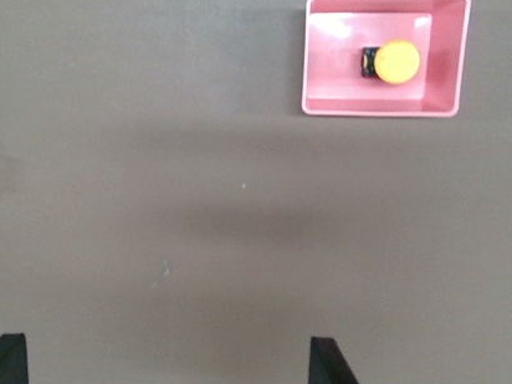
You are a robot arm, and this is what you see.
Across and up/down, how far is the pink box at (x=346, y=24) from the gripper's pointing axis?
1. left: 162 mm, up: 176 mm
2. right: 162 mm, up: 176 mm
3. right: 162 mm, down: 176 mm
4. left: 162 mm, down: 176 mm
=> 2
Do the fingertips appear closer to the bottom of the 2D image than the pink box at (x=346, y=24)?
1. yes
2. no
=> 1
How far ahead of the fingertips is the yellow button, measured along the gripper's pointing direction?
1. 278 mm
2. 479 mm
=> 1
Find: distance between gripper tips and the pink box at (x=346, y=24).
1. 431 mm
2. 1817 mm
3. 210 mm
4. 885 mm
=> 1
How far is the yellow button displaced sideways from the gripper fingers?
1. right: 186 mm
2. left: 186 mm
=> 1
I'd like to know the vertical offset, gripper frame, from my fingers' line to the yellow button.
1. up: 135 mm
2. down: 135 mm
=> 1
